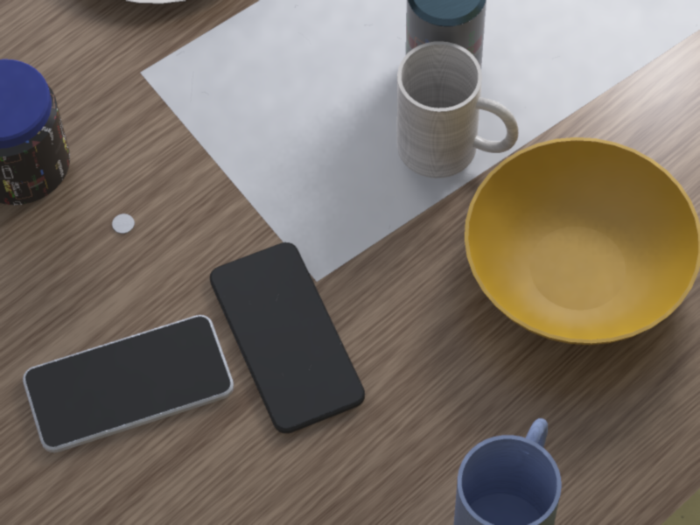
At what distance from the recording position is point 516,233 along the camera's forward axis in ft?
5.287

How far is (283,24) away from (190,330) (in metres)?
0.318

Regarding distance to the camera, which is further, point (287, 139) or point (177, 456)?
point (287, 139)

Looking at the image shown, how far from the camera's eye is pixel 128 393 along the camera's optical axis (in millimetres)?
1548

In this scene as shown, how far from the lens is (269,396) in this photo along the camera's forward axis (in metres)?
1.544

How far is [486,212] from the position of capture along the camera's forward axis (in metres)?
1.591

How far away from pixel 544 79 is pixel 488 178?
156 mm

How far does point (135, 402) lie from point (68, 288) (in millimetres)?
125

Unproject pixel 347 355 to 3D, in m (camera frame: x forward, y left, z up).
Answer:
(1.562, 0.002, -0.075)

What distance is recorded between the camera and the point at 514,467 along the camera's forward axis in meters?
1.459

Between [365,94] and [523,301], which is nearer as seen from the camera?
[523,301]

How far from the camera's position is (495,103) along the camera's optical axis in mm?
1579

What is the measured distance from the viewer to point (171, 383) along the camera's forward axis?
1.551m

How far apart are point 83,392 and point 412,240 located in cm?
30.0

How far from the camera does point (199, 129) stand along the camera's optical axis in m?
1.678

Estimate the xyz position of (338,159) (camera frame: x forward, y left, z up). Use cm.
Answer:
(166.1, 1.0, 8.8)

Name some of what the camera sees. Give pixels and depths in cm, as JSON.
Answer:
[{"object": "phone", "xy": [287, 338], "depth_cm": 156.9}]
